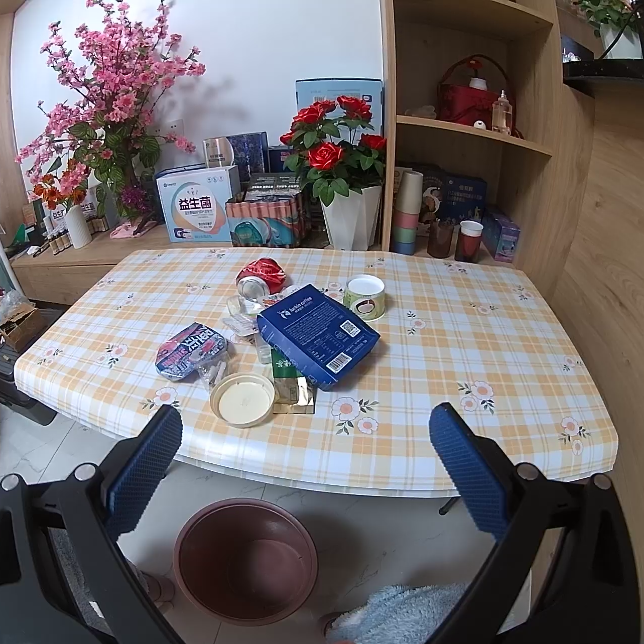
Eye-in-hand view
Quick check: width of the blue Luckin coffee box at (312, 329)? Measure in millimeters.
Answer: Around 149 mm.
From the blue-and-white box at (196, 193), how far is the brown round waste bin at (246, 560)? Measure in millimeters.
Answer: Around 1043 mm.
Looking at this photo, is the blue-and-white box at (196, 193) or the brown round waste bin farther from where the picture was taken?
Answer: The blue-and-white box.
